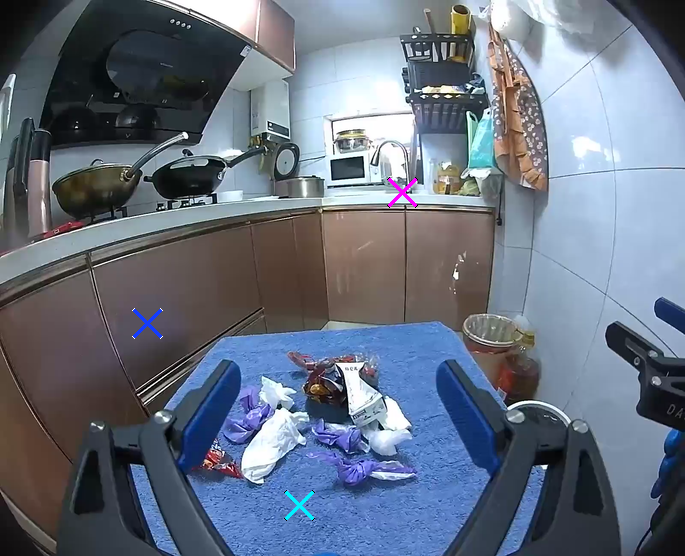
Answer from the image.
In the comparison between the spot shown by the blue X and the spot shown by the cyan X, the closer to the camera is the spot shown by the cyan X.
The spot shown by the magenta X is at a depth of 1.640 metres.
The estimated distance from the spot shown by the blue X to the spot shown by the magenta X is 1.610 metres.
